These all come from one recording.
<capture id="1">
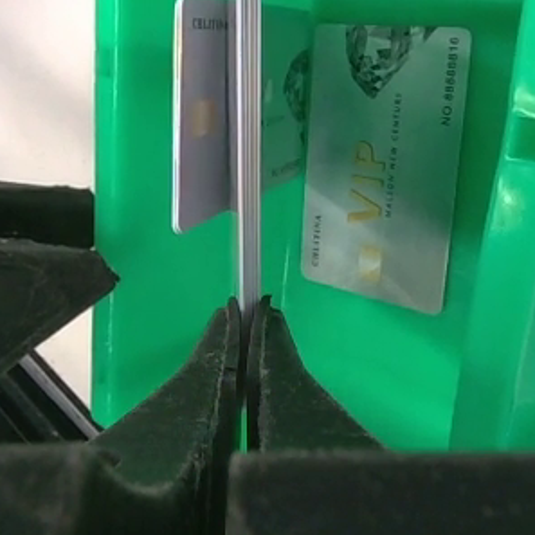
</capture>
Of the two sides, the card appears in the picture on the right.
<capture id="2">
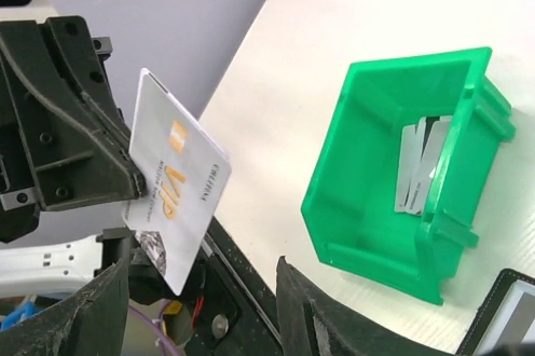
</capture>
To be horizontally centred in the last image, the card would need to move right.
